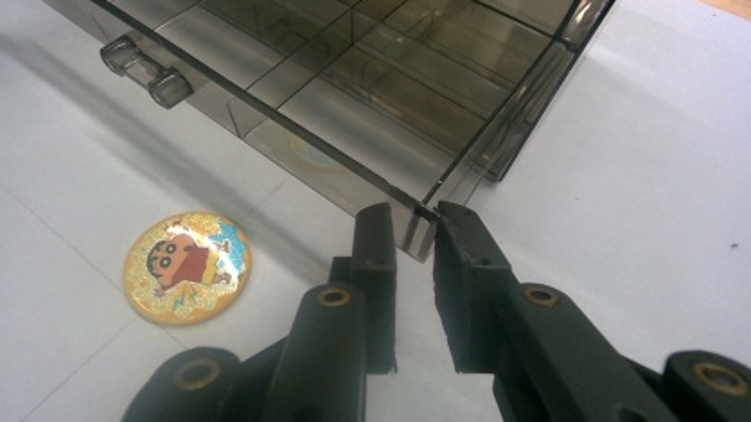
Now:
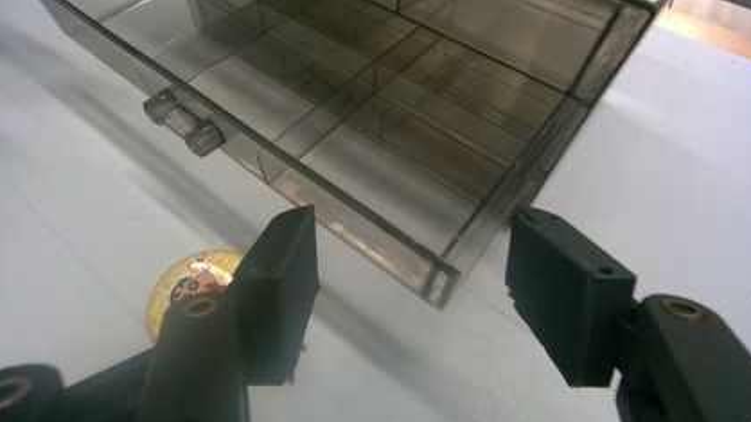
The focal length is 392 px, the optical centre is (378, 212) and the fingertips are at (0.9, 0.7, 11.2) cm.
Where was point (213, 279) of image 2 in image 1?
[191, 241]
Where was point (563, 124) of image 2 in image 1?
[548, 72]
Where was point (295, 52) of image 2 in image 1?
[268, 3]
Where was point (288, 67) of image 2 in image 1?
[261, 20]
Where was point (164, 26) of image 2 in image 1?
out of view
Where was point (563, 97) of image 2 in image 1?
[549, 42]
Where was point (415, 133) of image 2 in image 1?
[396, 88]
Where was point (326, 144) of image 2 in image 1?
[299, 99]
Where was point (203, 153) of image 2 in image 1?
[169, 104]
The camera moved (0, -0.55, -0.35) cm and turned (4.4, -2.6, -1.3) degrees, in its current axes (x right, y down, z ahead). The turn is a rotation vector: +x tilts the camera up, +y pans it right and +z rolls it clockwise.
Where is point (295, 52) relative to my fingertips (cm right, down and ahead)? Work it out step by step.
In image 1: (268, 3)
Lens distortion: small, but the shift is too small to rely on once the turn is undone
Depth by eye ≈ 21.0 cm
Right of the camera = (x − centre x) × depth ÷ focal length = (295 − 378) × 21.0 ÷ 392 = -4.4 cm
Down from the camera = (y − centre y) × depth ÷ focal length = (52 − 212) × 21.0 ÷ 392 = -8.6 cm
From the fingertips = (right, down, depth) − fingertips = (-4.4, -8.6, 21.0) − (0.9, 0.7, 11.2) = (-5.3, -9.3, 9.8) cm
If I closed now, would that point be between the fingertips? no
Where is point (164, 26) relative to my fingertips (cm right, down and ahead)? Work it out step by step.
In image 1: out of view, so can't triangulate
Depth by eye ≈ 26.0 cm
Right of the camera ≈ -14.4 cm
Down from the camera ≈ -12.6 cm
From the fingertips = (right, down, depth) − fingertips = (-14.4, -12.6, 26.0) − (0.9, 0.7, 11.2) = (-15.3, -13.3, 14.8) cm
If I closed now, would that point be between the fingertips? no
